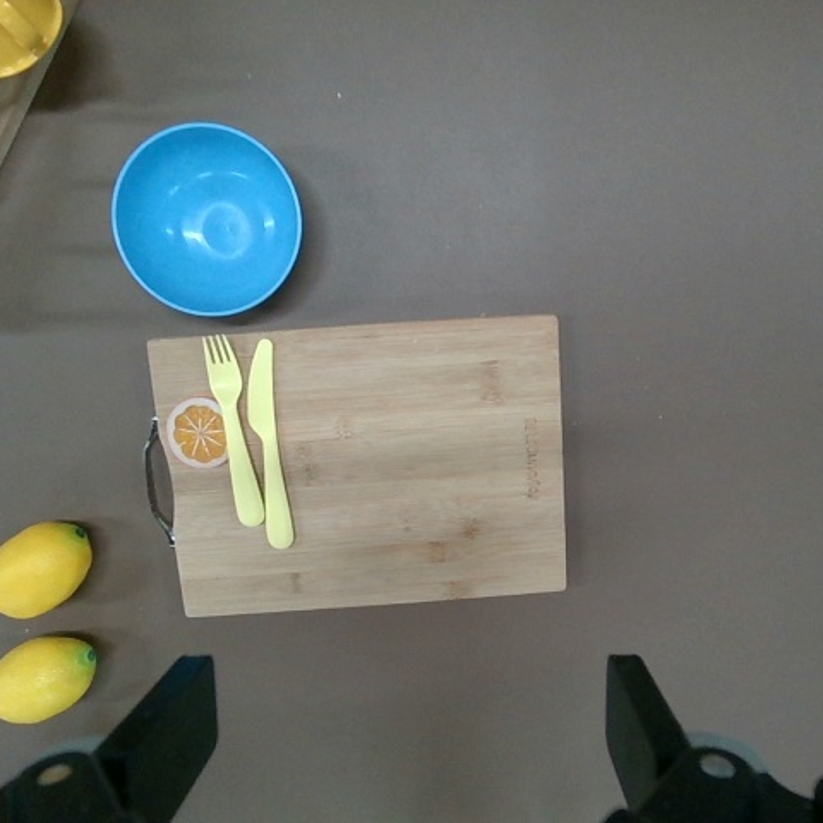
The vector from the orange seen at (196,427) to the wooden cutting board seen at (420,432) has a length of 18.1 centimeters.
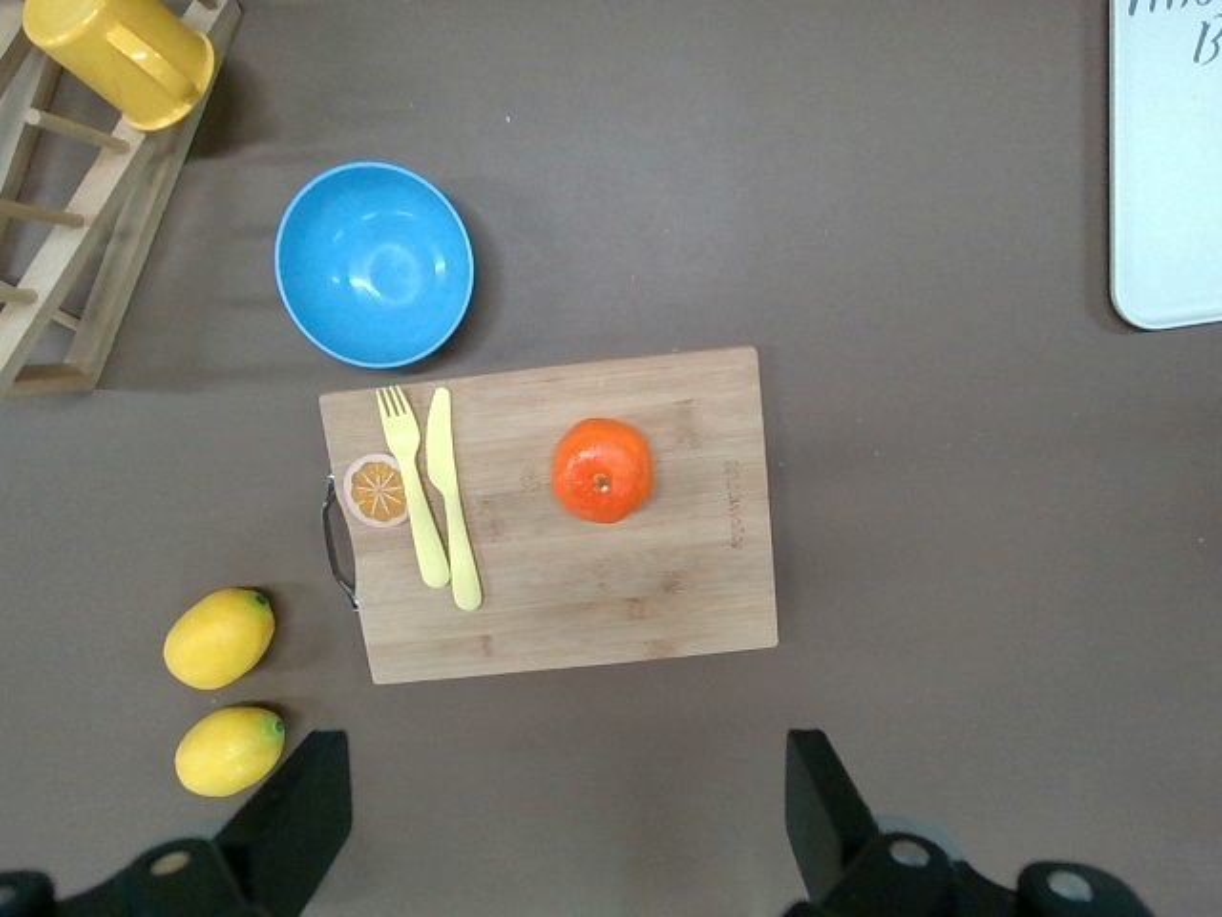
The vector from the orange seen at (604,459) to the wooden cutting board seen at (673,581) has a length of 13.0 centimeters.
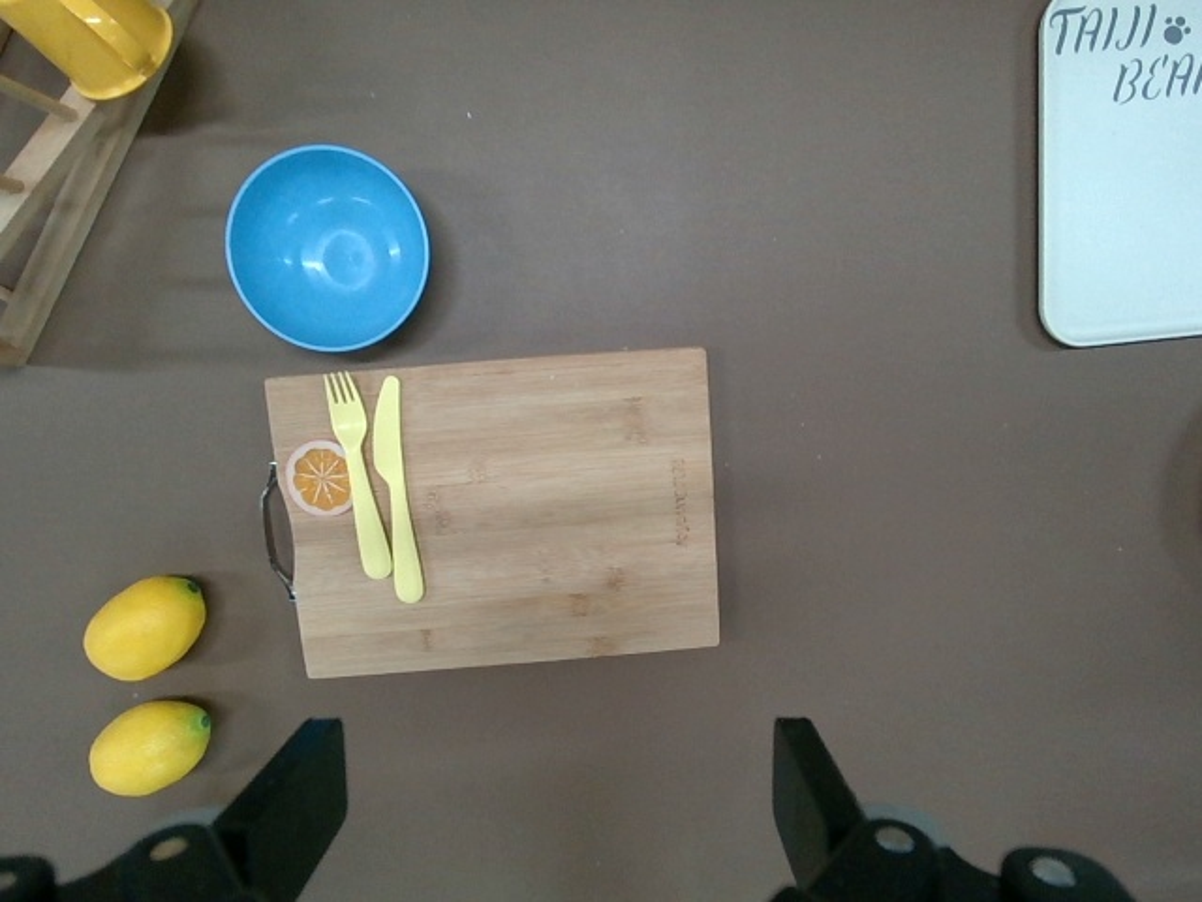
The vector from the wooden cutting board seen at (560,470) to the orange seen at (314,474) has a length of 18.4 centimeters.
